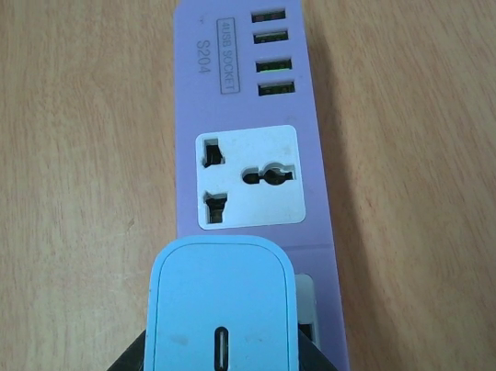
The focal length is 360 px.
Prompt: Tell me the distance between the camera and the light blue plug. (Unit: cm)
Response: About 6.4 centimetres

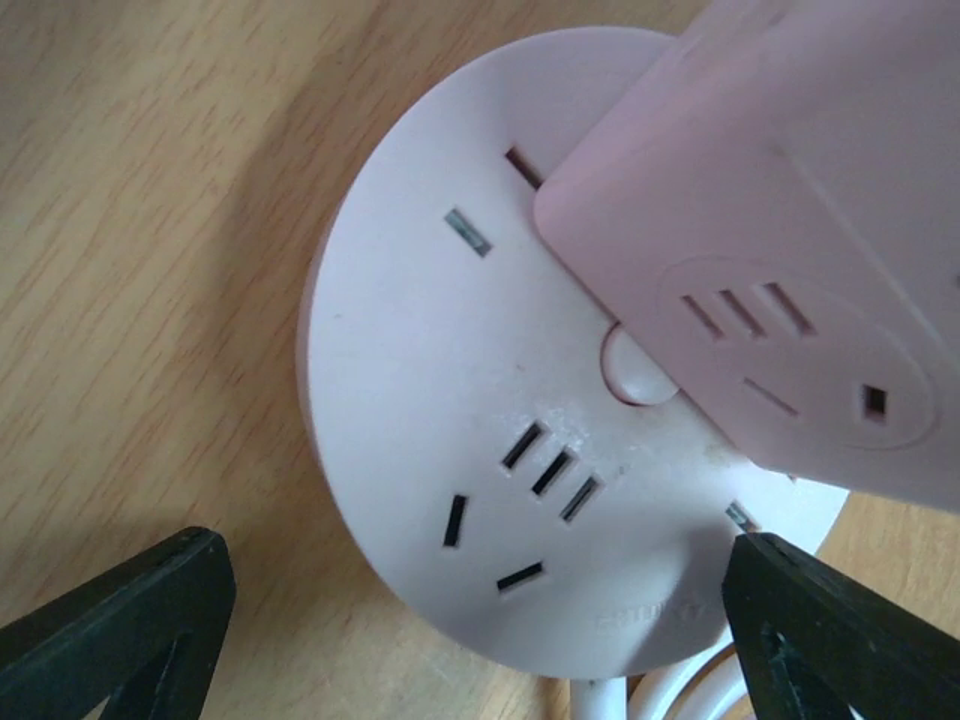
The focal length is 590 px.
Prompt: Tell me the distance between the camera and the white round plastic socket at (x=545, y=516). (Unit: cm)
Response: About 8.6 centimetres

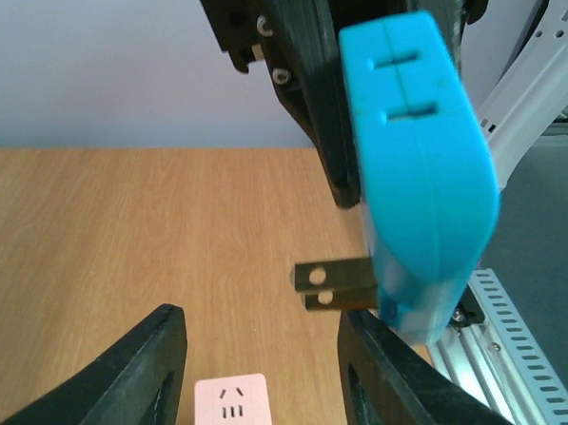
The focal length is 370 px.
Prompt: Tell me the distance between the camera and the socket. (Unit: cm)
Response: About 29.3 centimetres

